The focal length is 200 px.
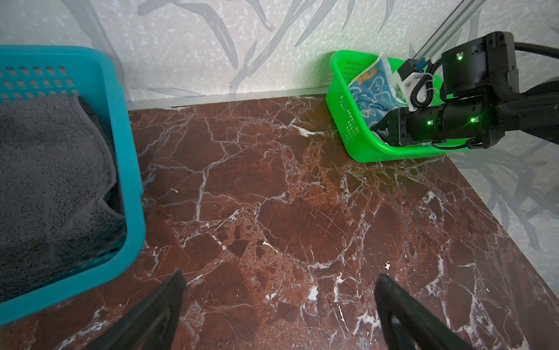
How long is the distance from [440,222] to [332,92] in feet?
1.22

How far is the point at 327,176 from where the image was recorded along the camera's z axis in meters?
0.41

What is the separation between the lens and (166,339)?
0.08 m

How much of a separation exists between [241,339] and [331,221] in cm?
21.7

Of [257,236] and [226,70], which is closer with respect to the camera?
[257,236]

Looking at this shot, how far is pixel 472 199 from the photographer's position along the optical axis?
0.52 m

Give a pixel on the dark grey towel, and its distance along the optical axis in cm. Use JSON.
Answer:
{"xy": [45, 169], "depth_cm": 22.6}

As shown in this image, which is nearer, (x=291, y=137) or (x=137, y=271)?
(x=137, y=271)

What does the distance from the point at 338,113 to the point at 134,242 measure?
42.6cm

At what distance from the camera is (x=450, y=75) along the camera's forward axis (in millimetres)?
288

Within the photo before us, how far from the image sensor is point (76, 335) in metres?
0.21

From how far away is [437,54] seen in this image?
0.60 metres

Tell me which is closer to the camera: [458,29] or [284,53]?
[284,53]

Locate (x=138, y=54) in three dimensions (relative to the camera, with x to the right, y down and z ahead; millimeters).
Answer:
(-225, -178, 314)

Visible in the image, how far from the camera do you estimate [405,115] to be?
0.36 metres

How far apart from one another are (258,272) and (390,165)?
15.35 inches

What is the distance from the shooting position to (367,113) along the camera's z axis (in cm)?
48.7

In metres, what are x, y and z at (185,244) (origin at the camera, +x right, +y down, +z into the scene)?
(-0.131, 0.092, 0.276)
